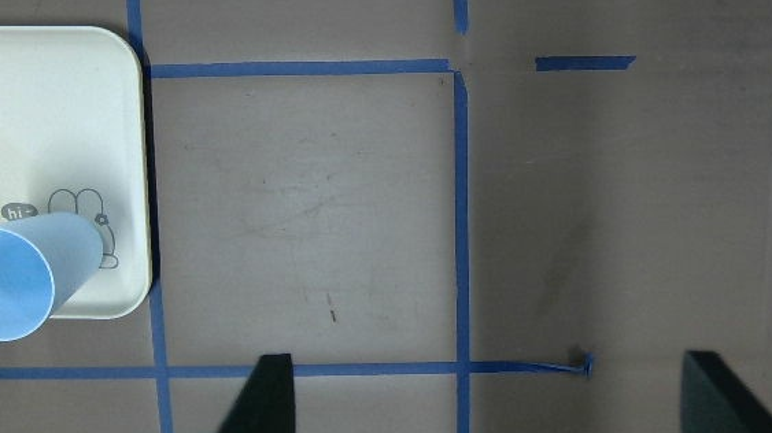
**Question:** Say whether the arm needs to shift left or right to align with the cup at (52,251).
(1) right
(2) left
**Answer:** 2

**Question:** Along the gripper's pointing direction, how far is the fingertip plane from the cup at (52,251)?
(1) 26 cm
(2) 37 cm
(3) 53 cm
**Answer:** 1

